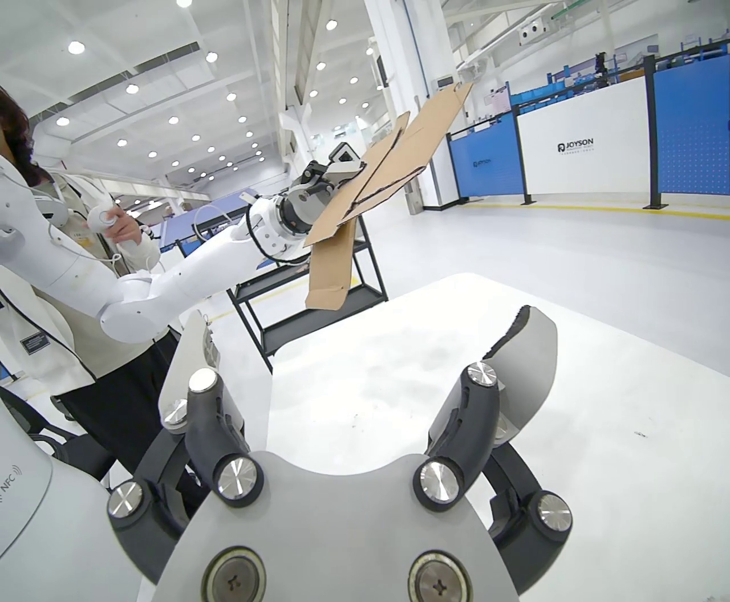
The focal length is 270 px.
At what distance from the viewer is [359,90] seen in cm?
490.9

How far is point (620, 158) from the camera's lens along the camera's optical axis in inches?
83.95

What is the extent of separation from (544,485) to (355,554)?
13.09 inches

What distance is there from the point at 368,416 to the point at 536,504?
15.65 inches

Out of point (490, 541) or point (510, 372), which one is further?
point (510, 372)

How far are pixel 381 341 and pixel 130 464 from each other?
736mm

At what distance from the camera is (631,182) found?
2.13m

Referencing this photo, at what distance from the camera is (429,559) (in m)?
0.04

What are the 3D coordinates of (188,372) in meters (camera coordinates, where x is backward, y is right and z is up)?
(-0.096, -0.056, -0.028)

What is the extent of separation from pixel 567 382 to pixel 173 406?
45.3 centimetres

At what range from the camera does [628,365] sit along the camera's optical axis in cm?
33.4

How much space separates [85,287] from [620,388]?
0.78 m

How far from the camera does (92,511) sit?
0.928 ft

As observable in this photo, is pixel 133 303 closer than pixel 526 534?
No

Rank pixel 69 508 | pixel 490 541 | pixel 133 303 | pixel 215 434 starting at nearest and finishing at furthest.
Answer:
pixel 490 541
pixel 215 434
pixel 69 508
pixel 133 303

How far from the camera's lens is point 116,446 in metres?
0.67

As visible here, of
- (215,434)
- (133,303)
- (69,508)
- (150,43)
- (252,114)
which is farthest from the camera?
(252,114)

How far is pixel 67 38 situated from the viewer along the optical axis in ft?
7.89

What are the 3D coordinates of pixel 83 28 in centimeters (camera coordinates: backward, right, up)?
(-239.9, -265.2, 268.8)

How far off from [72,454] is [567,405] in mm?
1532

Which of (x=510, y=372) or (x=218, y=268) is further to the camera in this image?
(x=218, y=268)

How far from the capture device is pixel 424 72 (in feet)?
10.16

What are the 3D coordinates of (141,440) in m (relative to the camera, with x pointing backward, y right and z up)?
(-0.692, -0.534, -0.386)
